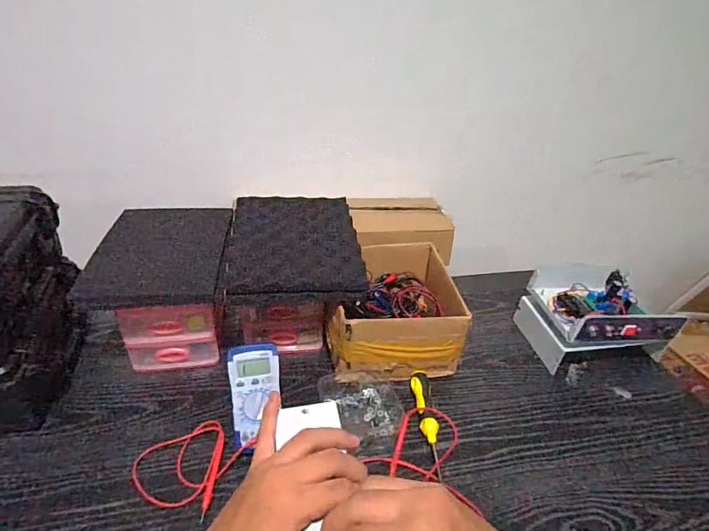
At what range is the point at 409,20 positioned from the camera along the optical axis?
1428 mm

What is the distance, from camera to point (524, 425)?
624mm

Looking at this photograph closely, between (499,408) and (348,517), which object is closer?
(348,517)

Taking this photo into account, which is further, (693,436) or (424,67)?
(424,67)

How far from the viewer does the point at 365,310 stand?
29.95 inches

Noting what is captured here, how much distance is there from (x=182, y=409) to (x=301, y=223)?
1.100 feet

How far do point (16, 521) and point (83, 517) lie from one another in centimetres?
6.7

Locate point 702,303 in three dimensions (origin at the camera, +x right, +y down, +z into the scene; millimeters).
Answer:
(1378, 149, 1677)

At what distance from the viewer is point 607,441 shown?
0.608 metres

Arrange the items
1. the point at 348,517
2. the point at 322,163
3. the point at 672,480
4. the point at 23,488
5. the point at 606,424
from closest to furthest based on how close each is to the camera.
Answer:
the point at 348,517
the point at 23,488
the point at 672,480
the point at 606,424
the point at 322,163

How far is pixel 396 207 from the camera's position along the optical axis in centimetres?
116.3

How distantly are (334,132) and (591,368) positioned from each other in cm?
107.3

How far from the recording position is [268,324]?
0.690m

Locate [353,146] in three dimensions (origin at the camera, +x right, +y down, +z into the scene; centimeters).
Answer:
(-0.5, -42.1, 149.1)

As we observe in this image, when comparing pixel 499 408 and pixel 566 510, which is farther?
pixel 499 408

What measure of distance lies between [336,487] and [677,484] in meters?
0.534

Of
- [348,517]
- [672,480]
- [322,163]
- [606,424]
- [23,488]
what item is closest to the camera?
[348,517]

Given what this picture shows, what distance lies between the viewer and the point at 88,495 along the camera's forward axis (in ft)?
1.661

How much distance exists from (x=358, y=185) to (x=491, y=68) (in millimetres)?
594

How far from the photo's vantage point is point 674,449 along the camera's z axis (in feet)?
1.975

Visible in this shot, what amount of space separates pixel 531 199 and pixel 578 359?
0.875 m

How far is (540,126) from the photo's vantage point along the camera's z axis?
1411 mm

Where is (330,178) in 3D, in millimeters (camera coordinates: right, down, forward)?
(-85, -306, 1490)
